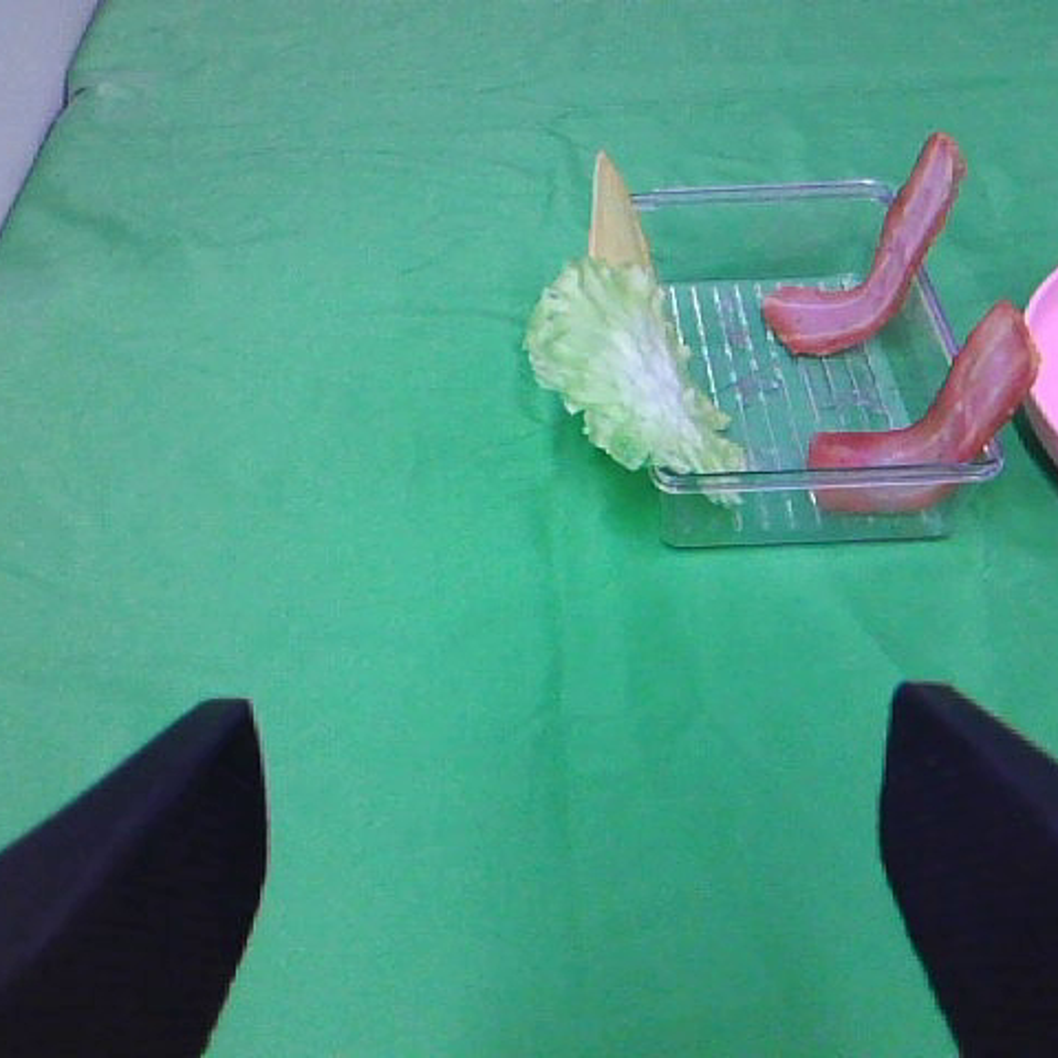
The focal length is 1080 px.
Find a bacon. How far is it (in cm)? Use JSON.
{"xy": [814, 320], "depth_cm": 53.1}
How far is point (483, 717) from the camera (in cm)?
39.8
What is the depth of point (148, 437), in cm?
49.4
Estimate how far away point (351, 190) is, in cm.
62.1
